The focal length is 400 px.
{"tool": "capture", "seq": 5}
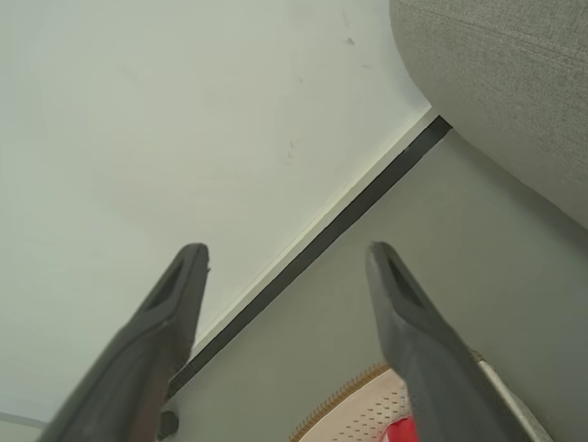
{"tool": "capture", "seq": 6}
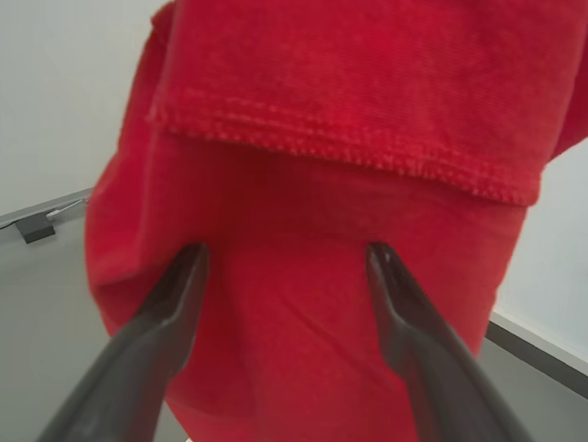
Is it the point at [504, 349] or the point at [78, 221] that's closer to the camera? point at [504, 349]
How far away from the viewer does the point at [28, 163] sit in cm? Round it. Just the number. 72
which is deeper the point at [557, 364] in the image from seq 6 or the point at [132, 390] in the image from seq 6 point at [557, 364] in the image from seq 6
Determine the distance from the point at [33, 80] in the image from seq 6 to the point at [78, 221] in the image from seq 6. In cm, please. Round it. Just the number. 29
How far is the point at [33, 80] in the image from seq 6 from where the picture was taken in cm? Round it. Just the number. 68
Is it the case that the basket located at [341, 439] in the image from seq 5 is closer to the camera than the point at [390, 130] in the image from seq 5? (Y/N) Y
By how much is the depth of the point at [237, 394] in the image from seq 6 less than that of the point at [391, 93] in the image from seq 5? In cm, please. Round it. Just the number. 52
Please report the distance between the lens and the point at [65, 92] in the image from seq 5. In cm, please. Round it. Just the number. 57
